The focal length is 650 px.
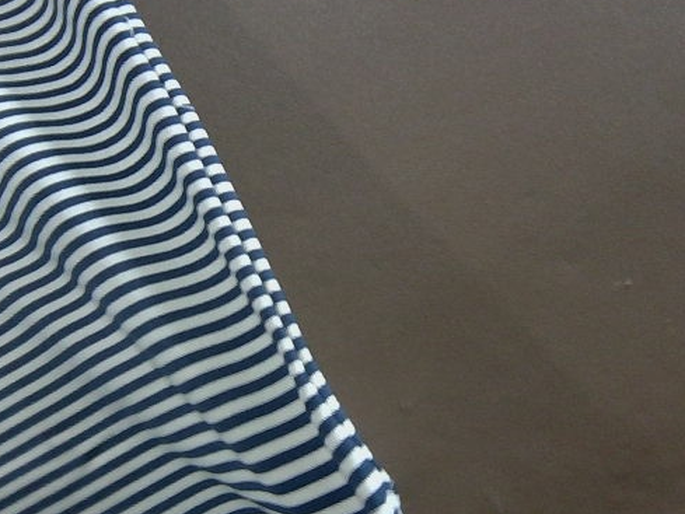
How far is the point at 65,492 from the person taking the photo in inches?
7.31

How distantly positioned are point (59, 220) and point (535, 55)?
6.16 inches

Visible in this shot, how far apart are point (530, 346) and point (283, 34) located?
12.9cm

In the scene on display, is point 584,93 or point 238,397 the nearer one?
point 238,397

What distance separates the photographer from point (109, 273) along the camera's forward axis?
190mm

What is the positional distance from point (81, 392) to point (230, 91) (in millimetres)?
105

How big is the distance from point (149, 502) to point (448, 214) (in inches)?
4.78

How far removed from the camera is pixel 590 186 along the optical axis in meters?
0.200

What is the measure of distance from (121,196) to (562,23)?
0.491ft

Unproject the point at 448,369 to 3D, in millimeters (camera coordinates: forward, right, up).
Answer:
(199, 32, -34)

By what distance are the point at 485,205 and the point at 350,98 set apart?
0.182 feet

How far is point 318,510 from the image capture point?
0.170 m

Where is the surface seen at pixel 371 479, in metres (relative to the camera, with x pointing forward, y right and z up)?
(0.165, 0.007, -0.055)

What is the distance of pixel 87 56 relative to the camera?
0.201 meters

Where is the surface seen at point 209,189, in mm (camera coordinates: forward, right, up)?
(188, -39, 20)

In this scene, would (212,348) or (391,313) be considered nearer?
(212,348)

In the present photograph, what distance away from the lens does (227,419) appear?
17.8 cm

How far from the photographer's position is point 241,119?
21.3 cm

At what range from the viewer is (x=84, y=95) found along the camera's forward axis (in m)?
0.201

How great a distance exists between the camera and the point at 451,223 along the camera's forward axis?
0.203 m

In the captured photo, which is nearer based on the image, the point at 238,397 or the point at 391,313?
the point at 238,397
